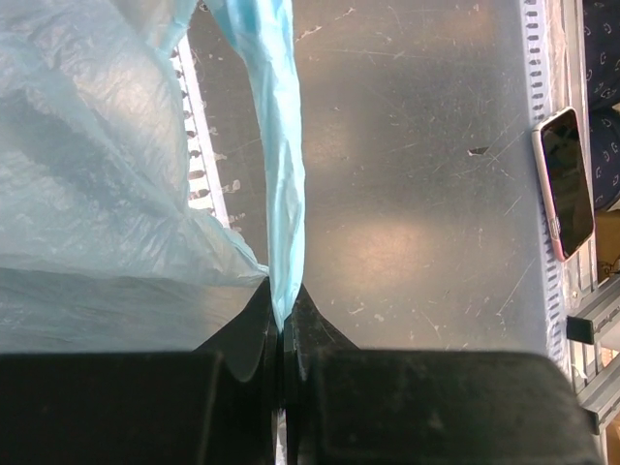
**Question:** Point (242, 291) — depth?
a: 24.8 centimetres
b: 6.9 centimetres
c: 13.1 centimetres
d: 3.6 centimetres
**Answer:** a

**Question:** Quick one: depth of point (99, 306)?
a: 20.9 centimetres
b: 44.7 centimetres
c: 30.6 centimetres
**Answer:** a

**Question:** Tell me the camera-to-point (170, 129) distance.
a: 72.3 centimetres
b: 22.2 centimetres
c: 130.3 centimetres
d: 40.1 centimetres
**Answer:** b

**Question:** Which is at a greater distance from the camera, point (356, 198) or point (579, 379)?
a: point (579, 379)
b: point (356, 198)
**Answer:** a

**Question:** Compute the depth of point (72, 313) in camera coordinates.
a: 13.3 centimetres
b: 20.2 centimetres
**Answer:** b

